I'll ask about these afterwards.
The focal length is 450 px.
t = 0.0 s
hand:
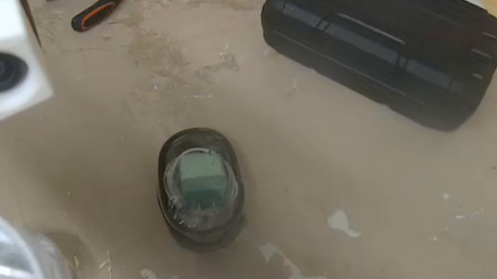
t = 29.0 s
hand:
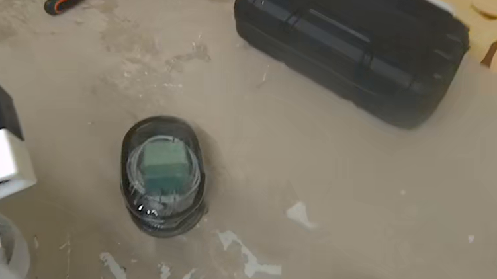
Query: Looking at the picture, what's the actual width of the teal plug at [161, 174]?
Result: 5 centimeters
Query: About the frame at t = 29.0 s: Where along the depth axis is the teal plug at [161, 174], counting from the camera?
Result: 40 centimeters
